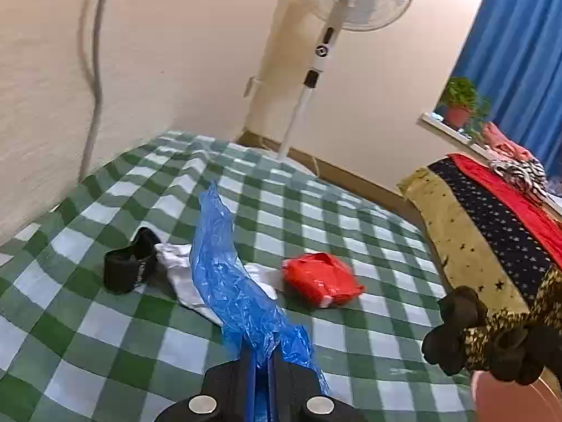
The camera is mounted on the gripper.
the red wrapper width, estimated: 2.5in
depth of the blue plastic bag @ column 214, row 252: 5.9in
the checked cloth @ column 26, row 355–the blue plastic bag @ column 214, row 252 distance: 5.5in
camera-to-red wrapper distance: 12.3in
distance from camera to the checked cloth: 6.5in
